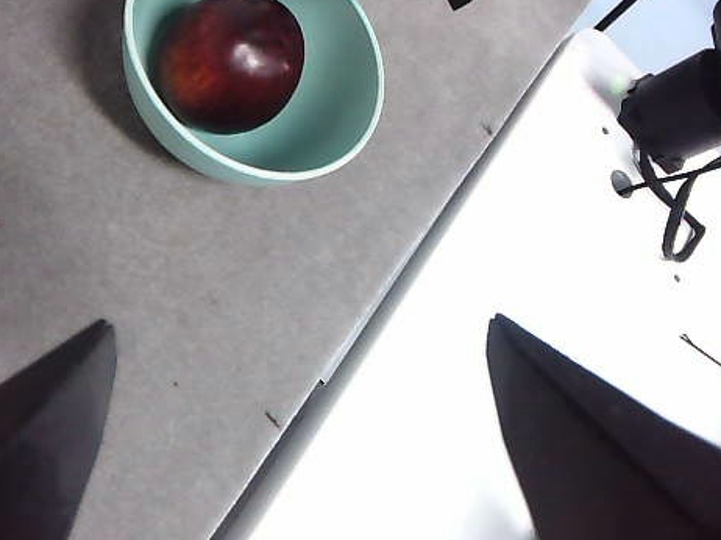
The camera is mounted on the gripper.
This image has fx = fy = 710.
In the wrist camera view, aligning the jaws with the red apple located at 231,60 takes a move of 0.030m left and 0.010m up.
The approach depth from the fingertips to the red apple located at 231,60 is about 0.182m.
